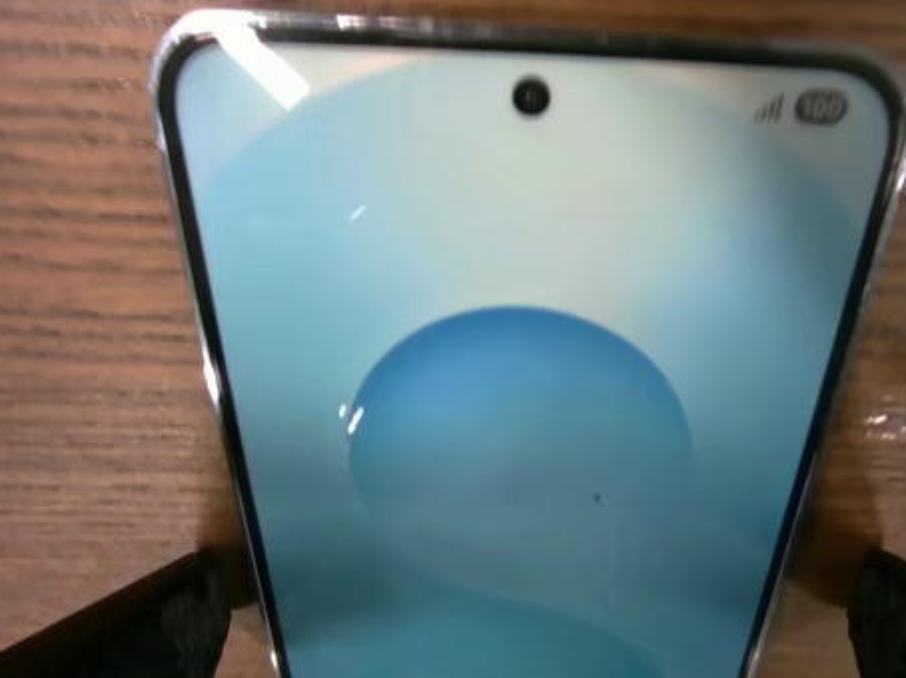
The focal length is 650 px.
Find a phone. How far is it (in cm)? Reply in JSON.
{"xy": [533, 228], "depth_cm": 6.9}
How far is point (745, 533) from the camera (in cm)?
8.9
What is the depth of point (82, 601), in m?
0.100
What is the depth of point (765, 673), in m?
0.106
